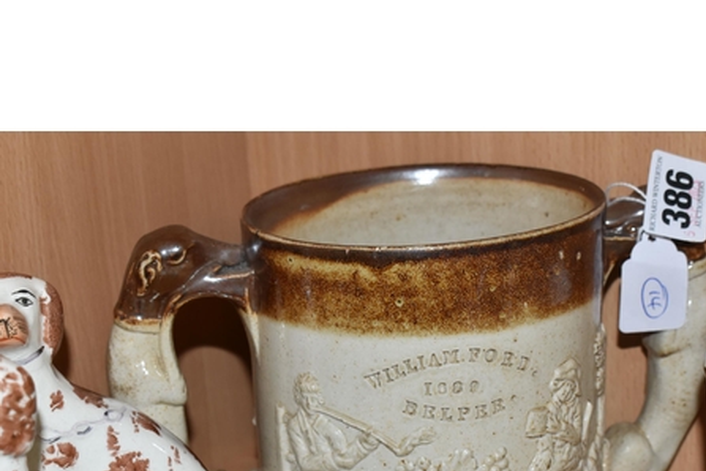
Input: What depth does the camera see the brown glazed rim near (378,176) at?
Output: Approximately 0.892 meters.
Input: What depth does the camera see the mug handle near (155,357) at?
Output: Approximately 0.827 meters.
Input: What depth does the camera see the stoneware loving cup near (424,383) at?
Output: Approximately 0.778 meters.
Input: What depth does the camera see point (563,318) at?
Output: Approximately 0.796 meters.
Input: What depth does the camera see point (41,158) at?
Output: Approximately 0.830 meters.
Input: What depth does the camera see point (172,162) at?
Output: Approximately 0.914 meters.
